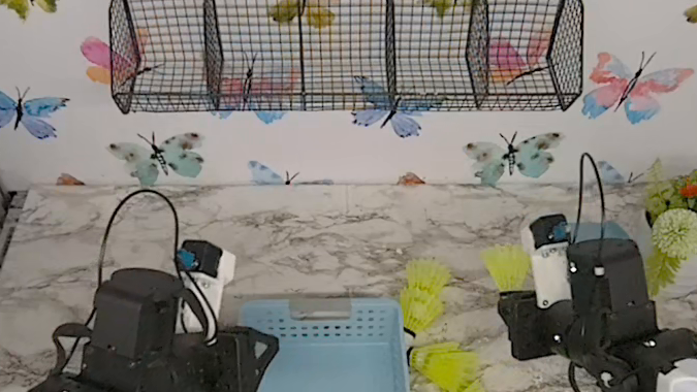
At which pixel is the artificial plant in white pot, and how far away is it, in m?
(695, 213), 0.998 m
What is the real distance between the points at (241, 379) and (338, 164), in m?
0.607
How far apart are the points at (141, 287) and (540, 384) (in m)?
0.606
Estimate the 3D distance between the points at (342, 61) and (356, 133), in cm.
16.6
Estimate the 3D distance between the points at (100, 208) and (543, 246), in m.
0.726
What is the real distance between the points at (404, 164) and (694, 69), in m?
0.434
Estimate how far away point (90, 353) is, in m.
0.605
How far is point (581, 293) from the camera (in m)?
0.709
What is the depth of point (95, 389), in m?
0.609
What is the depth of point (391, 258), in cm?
116.0
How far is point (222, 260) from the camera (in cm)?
72.1
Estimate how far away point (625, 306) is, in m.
0.689
